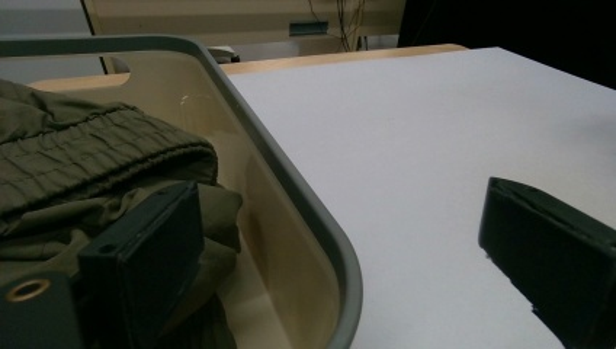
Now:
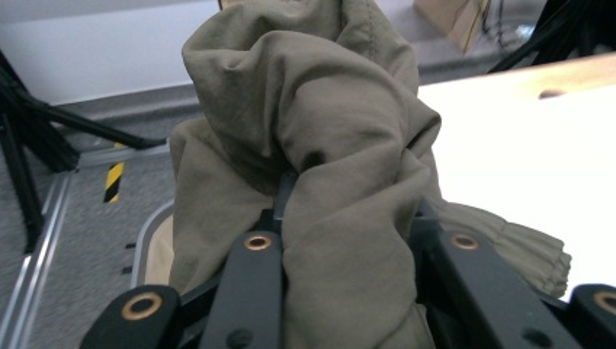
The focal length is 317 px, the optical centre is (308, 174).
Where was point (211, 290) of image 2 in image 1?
on the gripper
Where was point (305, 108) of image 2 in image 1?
out of view
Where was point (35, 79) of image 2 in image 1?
out of view
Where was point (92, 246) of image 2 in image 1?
out of view
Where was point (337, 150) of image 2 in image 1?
out of view
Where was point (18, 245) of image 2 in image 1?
out of view
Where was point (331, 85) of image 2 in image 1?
out of view
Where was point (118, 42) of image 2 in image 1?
out of view
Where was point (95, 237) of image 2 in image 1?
out of view
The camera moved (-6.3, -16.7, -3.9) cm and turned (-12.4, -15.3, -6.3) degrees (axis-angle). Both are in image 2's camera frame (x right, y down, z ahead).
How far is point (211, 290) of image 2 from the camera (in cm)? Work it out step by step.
Match in image 1: it moves with the camera, so can't triangulate
Estimated depth ≈ 7.1 cm
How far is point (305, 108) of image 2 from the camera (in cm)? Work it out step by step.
Match in image 1: out of view, so can't triangulate
Estimated depth ≈ 9.2 cm
